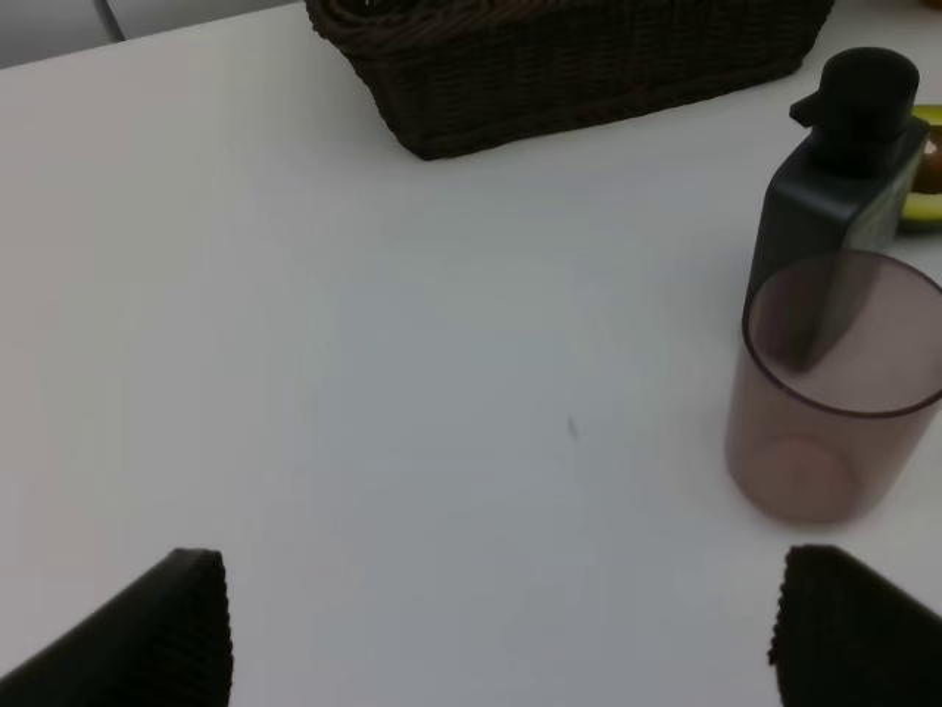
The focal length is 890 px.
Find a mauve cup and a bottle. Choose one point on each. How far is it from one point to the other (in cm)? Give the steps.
Mauve cup: pixel (839, 376), depth: about 35.7 cm
Bottle: pixel (835, 198), depth: about 32.4 cm
Offset in the image plane: about 6.7 cm
Depth offset = 35.7 - 32.4 = 3.3 cm
Total distance = sqrt(offset in the image plane^2 + depth offset^2) = sqrt(6.7^2 + 3.3^2) = 7.5 cm
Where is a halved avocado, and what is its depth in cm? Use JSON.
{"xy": [920, 198], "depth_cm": 40.9}
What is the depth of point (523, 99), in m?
0.475
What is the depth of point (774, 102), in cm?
50.2
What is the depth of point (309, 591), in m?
0.364
